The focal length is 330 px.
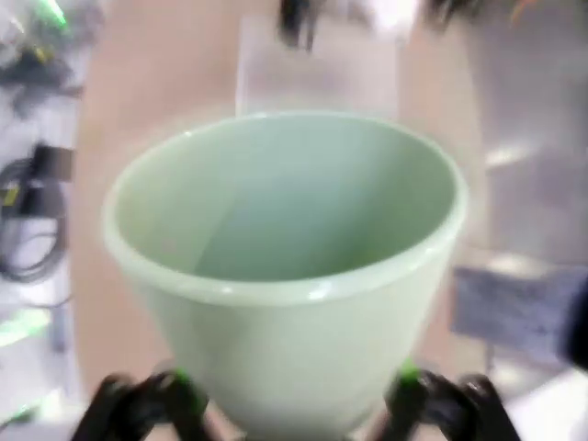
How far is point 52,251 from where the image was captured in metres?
0.500

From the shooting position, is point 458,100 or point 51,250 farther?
point 458,100

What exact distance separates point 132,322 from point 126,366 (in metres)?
0.067

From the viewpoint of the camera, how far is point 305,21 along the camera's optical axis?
0.323 metres

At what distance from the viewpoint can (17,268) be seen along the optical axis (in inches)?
18.82

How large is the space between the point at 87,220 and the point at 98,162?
0.084 meters

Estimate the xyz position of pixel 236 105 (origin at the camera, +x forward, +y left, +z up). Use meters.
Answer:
(0.471, 0.089, 0.189)

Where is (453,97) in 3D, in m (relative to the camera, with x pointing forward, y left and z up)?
(0.598, -0.322, 0.275)

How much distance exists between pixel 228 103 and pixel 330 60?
19.6 cm

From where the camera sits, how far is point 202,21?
467mm

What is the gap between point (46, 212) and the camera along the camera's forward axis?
493 millimetres

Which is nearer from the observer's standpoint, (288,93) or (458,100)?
(288,93)

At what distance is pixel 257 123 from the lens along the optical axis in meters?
0.116

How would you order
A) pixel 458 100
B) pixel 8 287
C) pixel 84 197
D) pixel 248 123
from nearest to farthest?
pixel 248 123
pixel 84 197
pixel 8 287
pixel 458 100

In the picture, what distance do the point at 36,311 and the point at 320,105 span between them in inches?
24.96

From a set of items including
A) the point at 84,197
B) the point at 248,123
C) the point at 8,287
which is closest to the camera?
the point at 248,123

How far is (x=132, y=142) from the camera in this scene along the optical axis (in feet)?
1.401

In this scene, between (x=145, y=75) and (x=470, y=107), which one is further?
(x=470, y=107)

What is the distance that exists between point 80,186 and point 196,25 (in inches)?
12.50

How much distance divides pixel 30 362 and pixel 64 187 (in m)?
0.338

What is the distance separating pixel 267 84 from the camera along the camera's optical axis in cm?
48.7

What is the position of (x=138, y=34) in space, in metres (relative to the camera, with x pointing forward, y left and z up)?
(0.437, 0.258, 0.323)

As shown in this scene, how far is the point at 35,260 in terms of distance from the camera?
0.492 meters
